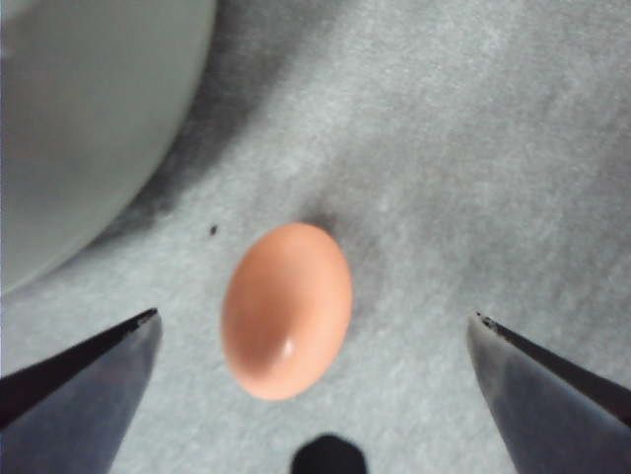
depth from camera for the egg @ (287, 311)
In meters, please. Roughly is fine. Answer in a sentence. Relative to the camera, the egg @ (287, 311) sits at a depth of 0.14 m.
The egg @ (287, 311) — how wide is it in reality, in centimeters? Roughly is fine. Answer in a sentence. To grasp the egg @ (287, 311), the gripper must open about 4 cm.
